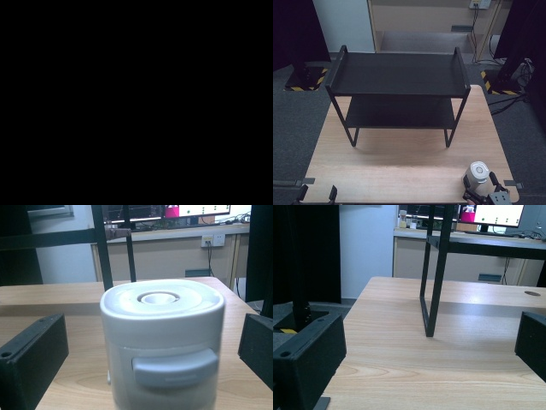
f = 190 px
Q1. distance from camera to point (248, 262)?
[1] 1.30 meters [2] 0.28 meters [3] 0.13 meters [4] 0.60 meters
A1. 1

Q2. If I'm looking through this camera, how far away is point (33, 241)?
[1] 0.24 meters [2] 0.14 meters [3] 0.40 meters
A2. 1

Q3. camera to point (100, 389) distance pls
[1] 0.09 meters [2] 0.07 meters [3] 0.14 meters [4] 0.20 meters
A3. 4

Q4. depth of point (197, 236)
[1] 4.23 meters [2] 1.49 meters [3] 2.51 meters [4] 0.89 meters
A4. 2

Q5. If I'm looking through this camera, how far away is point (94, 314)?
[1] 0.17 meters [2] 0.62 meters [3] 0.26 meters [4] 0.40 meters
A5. 4

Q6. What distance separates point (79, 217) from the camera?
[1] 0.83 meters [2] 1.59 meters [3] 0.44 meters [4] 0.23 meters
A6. 2

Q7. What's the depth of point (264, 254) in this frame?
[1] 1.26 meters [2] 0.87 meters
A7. 1

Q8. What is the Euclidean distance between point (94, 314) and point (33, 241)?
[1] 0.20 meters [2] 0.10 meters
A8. 1

